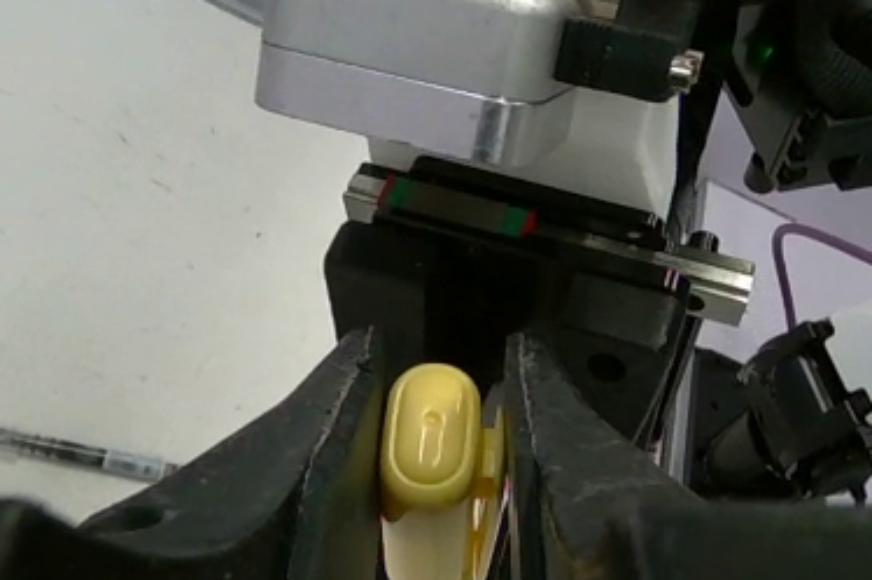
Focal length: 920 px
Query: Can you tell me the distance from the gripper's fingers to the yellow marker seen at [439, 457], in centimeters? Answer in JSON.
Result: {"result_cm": 2.4}
